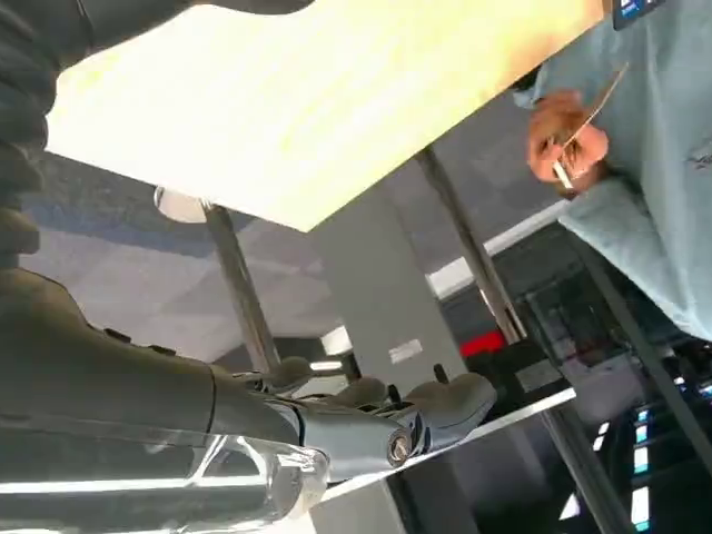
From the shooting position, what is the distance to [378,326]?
3.296ft

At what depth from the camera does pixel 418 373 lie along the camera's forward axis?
935 mm

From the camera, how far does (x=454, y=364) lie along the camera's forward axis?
0.918 metres

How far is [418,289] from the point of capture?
1004 mm
